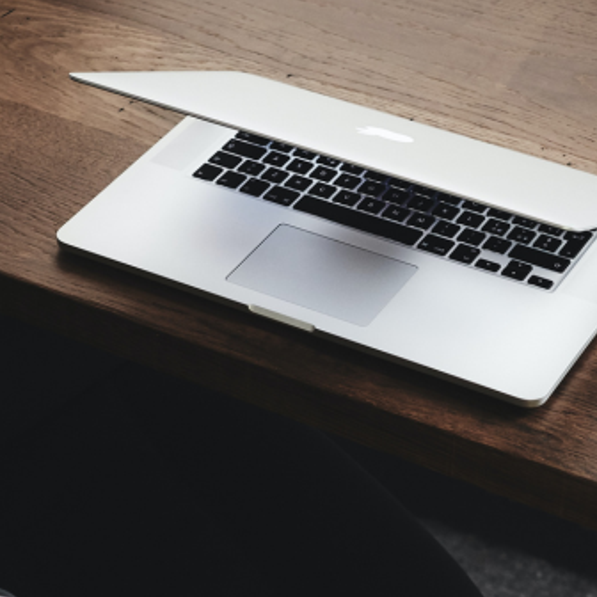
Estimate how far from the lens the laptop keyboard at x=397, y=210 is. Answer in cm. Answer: 124.8 centimetres
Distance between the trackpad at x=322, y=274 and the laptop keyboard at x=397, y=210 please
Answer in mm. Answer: 83 millimetres
